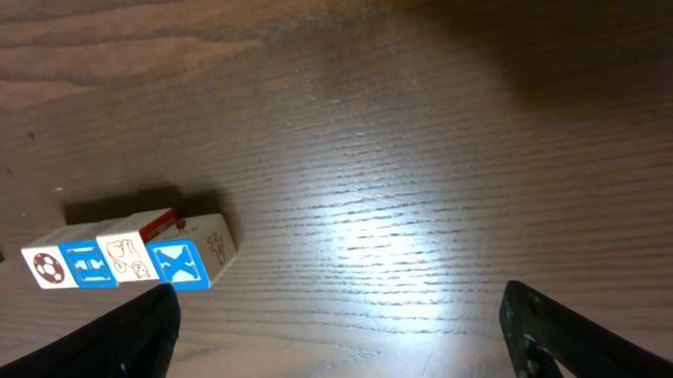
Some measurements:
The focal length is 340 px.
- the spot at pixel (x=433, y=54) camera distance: 14 cm
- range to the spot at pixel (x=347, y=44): 15 cm
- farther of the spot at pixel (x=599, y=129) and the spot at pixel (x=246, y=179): the spot at pixel (x=246, y=179)
